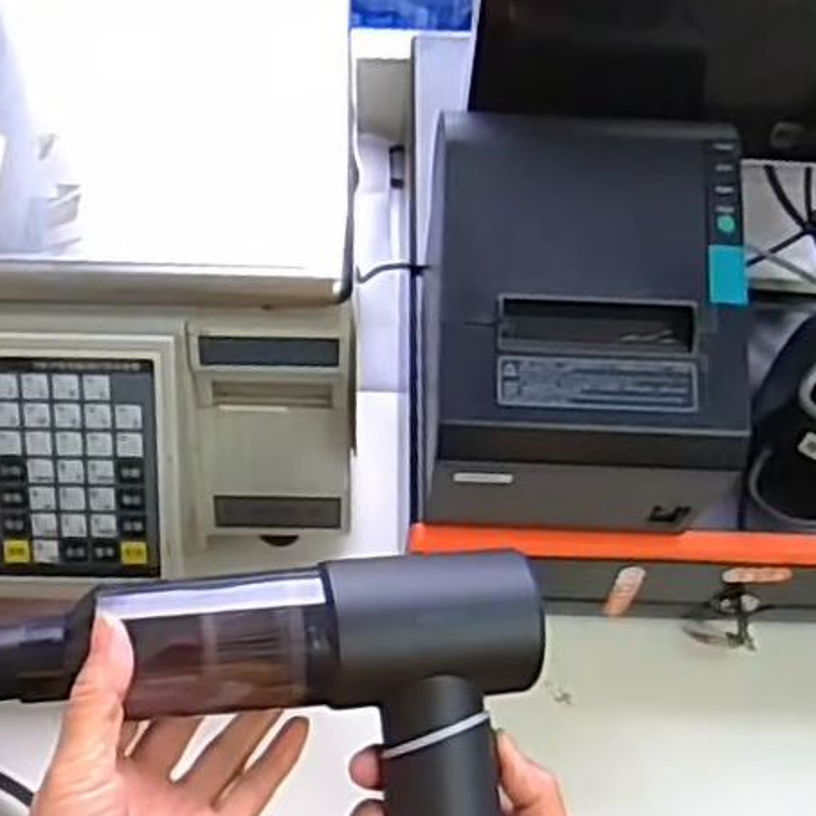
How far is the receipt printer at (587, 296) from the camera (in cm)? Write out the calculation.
Endpoints: (584, 121), (584, 528)
True size ≈ 21.2 cm
Size in pixels = 528 - 121 = 407 px
Focal length ≈ 1070 px
Depth = focal length × true size / size in pixels = 1070 × 21.2 / 407 = 55.7 cm
